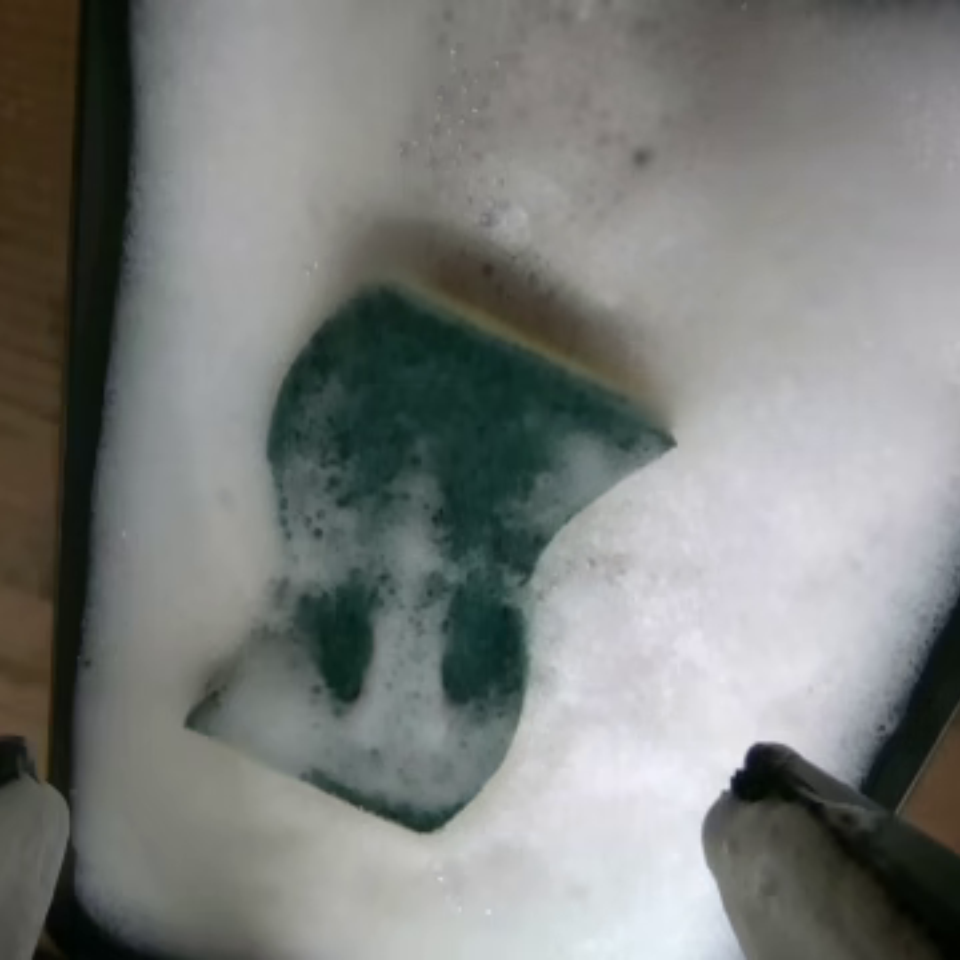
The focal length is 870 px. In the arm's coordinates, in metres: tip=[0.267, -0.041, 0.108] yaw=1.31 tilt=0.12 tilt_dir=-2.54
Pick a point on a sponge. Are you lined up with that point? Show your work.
Sponge: at (433, 545)
Spot straight below the gripper: (424, 464)
Error right in the picture ≈ 0.002 m
Error up in the picture ≈ -0.020 m
Picture right, in the arm's axes = (cos(yaw), sin(yaw)) = (cos(1.31), sin(1.31)) = (0.258, 0.966)
Picture up, in the arm's axes = (-sin(yaw), cos(yaw)) = (-0.966, 0.258)
Move = error right · picture right + error up · picture up = 0.002 · (0.258, 0.966) + (-0.020) · (-0.966, 0.258) = (0.020, -0.003) m
Target = tip + move = (0.267, -0.041) + (0.020, -0.003) = (0.287, -0.044) m
Distance to move = √(0.020² + (-0.003)²) = 0.02022 m
Lined up (within 0.02 m)? 0.02022 ≥ 0.02, so no
